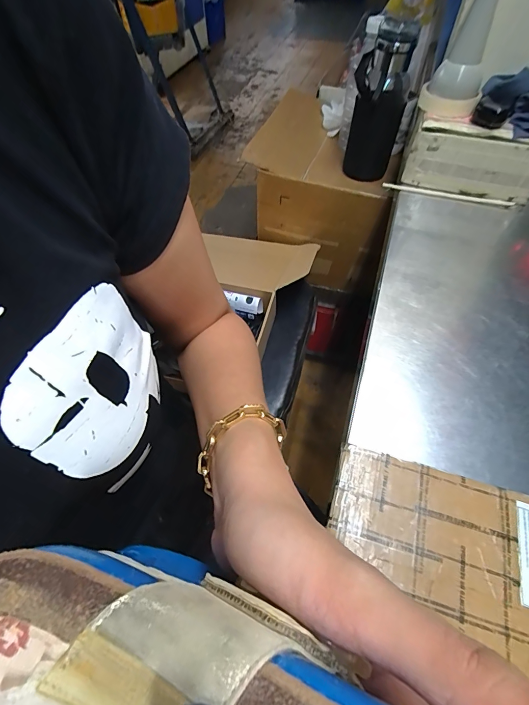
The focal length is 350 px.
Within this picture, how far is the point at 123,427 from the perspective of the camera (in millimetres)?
192

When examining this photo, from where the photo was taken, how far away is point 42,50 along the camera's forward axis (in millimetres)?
122

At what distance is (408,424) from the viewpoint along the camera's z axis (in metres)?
0.341

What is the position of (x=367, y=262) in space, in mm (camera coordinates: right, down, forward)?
(253, -221, 861)

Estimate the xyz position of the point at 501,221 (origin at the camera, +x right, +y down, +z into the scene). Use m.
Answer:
(0.378, -0.208, 0.557)

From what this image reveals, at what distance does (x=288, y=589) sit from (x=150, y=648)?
1.60 inches

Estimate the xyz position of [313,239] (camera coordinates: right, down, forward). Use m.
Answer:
(0.117, -0.273, 0.843)

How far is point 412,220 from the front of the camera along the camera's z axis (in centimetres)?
61.6

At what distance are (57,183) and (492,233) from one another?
64.1 cm

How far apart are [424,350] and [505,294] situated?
0.152 meters

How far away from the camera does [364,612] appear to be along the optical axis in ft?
0.308

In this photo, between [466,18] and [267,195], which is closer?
[466,18]

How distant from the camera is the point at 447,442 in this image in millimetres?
334

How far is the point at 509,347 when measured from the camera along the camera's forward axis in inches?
15.58

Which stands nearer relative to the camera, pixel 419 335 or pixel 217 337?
pixel 217 337

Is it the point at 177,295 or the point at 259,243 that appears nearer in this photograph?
the point at 177,295

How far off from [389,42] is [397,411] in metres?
0.614

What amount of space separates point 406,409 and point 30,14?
0.363 metres

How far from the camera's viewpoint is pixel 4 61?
119mm

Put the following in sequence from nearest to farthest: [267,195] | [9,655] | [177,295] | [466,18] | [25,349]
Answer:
[9,655]
[25,349]
[177,295]
[466,18]
[267,195]

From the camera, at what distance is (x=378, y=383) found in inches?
14.41

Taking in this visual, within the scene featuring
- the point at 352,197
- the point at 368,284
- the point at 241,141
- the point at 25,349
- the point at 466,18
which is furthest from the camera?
the point at 241,141

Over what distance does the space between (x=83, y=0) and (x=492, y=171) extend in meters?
0.584
